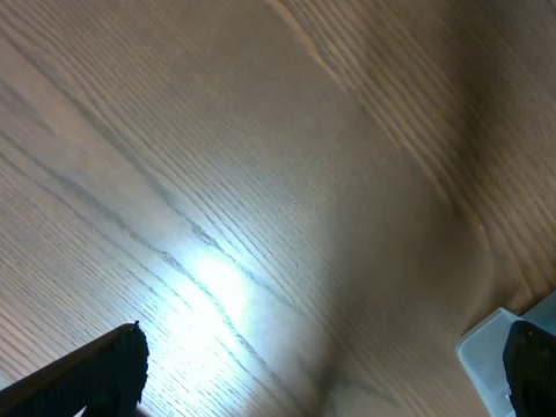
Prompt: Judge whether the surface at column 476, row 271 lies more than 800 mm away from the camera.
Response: No.

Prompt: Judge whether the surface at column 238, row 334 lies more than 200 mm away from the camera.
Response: Yes.

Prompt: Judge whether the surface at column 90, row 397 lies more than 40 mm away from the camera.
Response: Yes.

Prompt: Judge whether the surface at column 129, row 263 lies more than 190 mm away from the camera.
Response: Yes.

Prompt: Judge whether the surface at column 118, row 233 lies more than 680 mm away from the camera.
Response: No.

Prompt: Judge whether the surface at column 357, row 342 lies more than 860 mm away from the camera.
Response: No.

